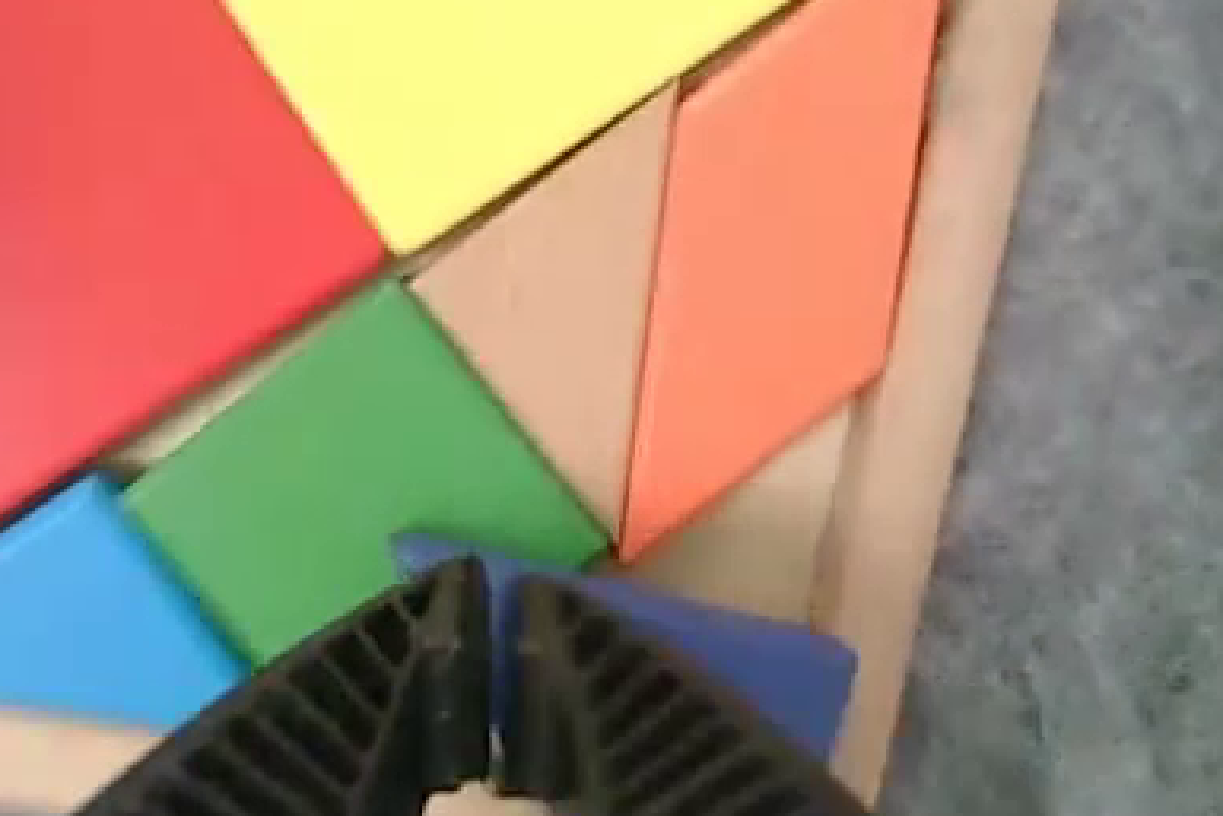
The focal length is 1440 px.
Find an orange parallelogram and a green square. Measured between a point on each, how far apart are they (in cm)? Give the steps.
Orange parallelogram: at (786, 236), depth: about 15.0 cm
Green square: at (373, 452), depth: about 14.7 cm
Offset across the image: about 4.8 cm
Depth offset = 15.0 - 14.7 = 0.3 cm
Total distance = sqrt(offset across the image^2 + depth offset^2) = sqrt(4.8^2 + 0.3^2) = 4.8 cm
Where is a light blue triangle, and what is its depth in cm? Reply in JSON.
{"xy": [52, 611], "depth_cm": 14.7}
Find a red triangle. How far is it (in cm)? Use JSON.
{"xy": [65, 157], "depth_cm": 14.4}
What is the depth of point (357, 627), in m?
0.114
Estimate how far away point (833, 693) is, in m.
0.131
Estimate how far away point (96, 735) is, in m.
0.150
